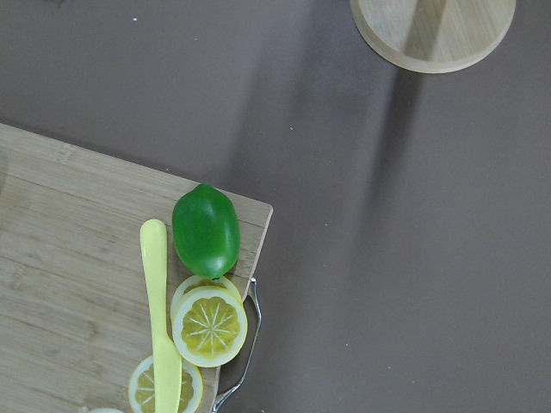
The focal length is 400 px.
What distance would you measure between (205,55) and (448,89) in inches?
8.89

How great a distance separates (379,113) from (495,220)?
0.138 meters

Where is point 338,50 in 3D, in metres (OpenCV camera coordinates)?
(0.059, -0.144, 0.369)

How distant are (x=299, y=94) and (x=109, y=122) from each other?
0.176 metres

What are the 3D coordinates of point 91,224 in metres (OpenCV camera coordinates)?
(-0.157, 0.016, 0.338)

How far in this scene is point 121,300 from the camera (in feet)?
1.075

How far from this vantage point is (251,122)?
36.2cm

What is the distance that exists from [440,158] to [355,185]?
79 millimetres

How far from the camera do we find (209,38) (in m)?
0.374

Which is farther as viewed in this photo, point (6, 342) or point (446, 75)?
point (446, 75)

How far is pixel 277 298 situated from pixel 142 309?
0.112 metres

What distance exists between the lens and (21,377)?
32.1 cm

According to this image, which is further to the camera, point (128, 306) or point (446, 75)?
point (446, 75)

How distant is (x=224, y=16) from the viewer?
0.376 meters

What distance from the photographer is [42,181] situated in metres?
0.344

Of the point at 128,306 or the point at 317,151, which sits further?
the point at 317,151

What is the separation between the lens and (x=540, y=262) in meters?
0.339

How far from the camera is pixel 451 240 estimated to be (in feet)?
1.129

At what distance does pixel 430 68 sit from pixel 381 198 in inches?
5.04

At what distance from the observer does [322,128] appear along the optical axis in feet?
1.181

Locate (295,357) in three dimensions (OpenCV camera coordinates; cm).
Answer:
(1.7, 12.9, 33.5)
